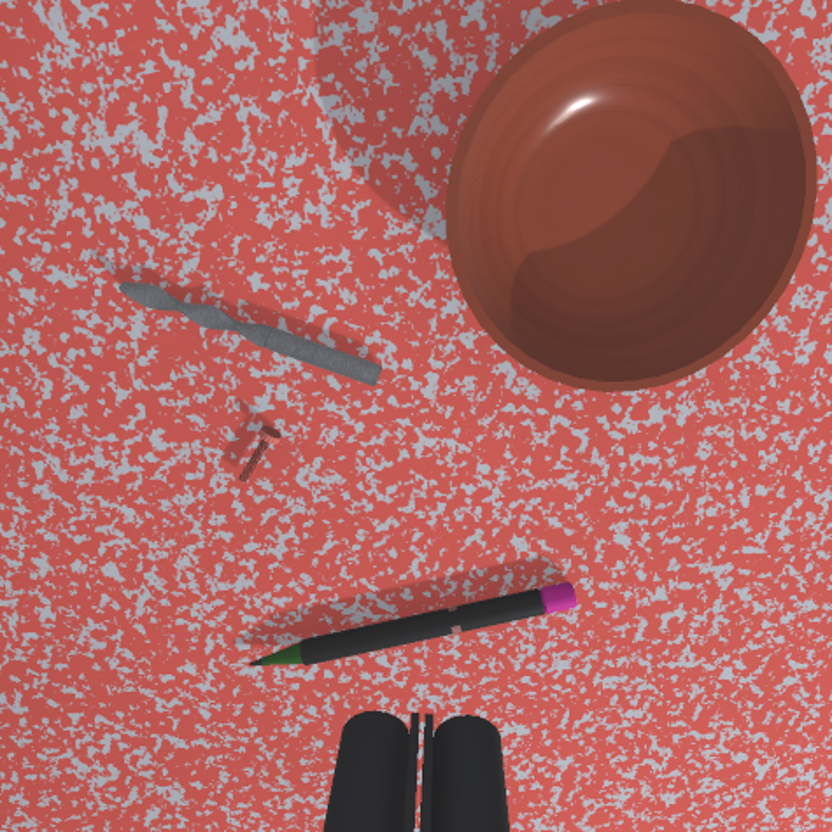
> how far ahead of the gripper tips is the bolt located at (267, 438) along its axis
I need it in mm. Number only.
91
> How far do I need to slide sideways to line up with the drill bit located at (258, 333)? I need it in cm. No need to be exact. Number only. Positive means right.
-5
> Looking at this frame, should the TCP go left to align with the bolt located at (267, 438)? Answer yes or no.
yes
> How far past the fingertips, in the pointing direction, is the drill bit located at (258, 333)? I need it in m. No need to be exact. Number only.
0.09
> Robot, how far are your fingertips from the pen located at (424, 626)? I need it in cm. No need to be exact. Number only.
10
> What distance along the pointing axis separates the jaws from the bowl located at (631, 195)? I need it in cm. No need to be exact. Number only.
10
